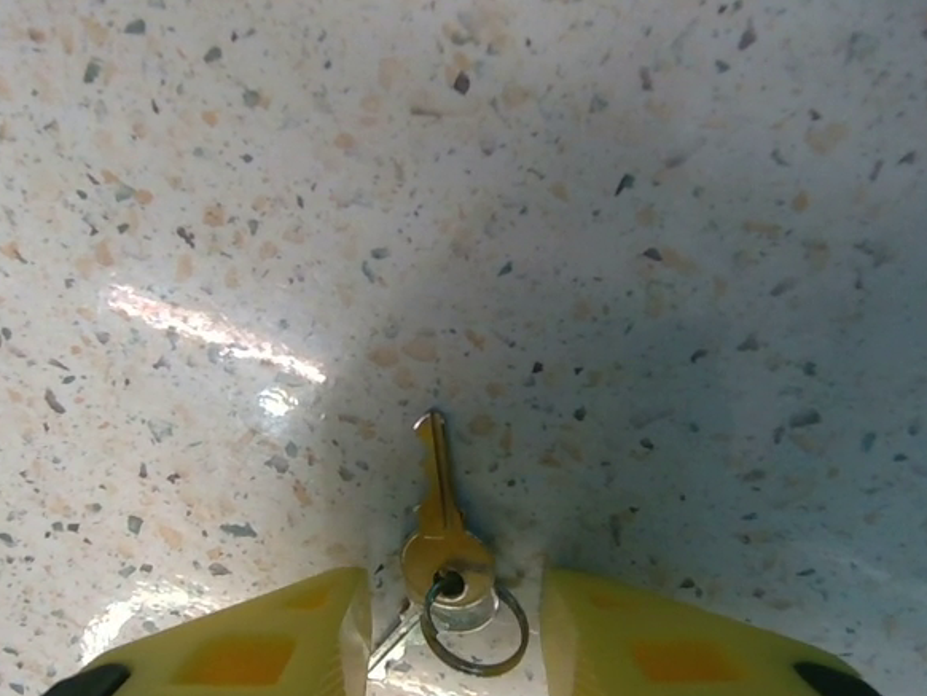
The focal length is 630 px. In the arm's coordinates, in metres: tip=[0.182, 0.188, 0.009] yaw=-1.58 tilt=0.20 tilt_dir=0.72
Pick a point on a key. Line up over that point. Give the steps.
Key: pixel (438, 488)
Spot straight below the gripper: (456, 598)
Error right in the image ~ -0.002 m
Error up in the image ~ 0.018 m
Image right, in the arm's axes = (cos(yaw), sin(yaw)) = (cos(-1.58), sin(-1.58)) = (-0.009, -1.000)
Image up, in the arm's axes = (-sin(yaw), cos(yaw)) = (1.000, -0.009)
Move = error right * image right + error up * image up = -0.002 * (-0.009, -1.000) + 0.018 * (1.000, -0.009) = (0.018, 0.002) m
Goal = tip + move = (0.182, 0.188) + (0.018, 0.002) = (0.200, 0.190) m
Distance to move = sqrt(0.018**2 + 0.002**2) = 0.018 m
Lined up already (within 0.02 m)? 0.018 < 0.02, so yes
